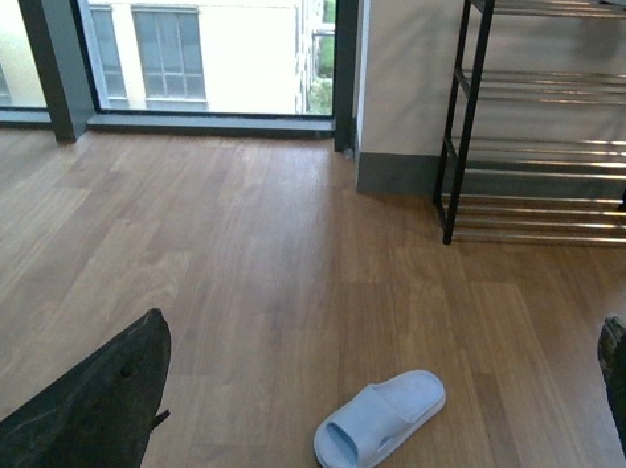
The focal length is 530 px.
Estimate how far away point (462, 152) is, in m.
0.964
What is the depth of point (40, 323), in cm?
83.9
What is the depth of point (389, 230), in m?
1.073
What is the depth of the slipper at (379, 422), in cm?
62.8
